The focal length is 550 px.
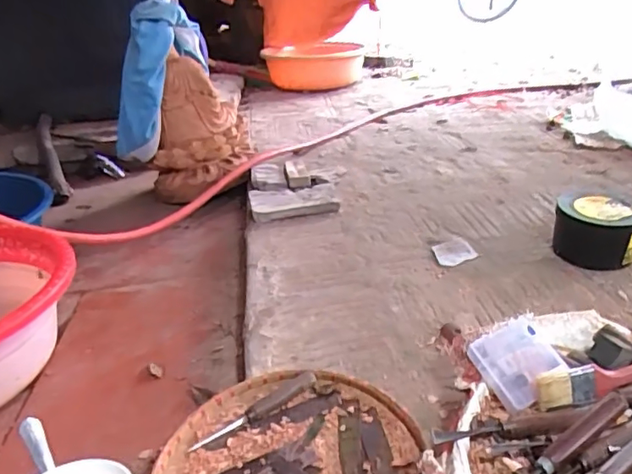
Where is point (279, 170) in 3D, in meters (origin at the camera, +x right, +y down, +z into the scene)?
(-0.094, -0.173, 1.446)

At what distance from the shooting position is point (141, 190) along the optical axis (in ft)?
5.452

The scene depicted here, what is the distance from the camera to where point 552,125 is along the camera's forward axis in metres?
1.565

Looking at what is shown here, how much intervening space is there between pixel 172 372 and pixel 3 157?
1242 mm

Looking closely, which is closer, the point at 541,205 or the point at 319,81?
the point at 541,205

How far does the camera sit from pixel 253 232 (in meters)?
1.166

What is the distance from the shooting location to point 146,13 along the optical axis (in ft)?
4.297

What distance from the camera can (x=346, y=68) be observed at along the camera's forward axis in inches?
90.00

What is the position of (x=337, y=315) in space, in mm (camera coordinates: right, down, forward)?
(35, 122, 859)

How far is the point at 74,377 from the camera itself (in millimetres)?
898

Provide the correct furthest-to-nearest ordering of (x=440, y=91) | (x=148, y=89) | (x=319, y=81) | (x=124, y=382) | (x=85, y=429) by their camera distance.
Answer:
(x=319, y=81), (x=440, y=91), (x=148, y=89), (x=124, y=382), (x=85, y=429)

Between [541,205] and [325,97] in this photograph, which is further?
[325,97]

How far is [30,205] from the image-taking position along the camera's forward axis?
1287 millimetres

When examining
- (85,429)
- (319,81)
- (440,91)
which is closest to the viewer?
(85,429)

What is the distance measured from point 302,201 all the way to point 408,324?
1.654 ft

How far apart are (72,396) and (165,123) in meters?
0.832

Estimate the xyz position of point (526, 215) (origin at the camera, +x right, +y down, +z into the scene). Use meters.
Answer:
(0.425, -0.044, 1.093)

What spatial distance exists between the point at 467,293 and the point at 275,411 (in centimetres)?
37.9

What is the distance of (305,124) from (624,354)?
1.454m

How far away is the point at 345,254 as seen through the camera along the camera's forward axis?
3.399 feet

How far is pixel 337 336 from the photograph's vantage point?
0.812m

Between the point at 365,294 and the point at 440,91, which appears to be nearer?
the point at 365,294

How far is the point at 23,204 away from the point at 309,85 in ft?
4.588
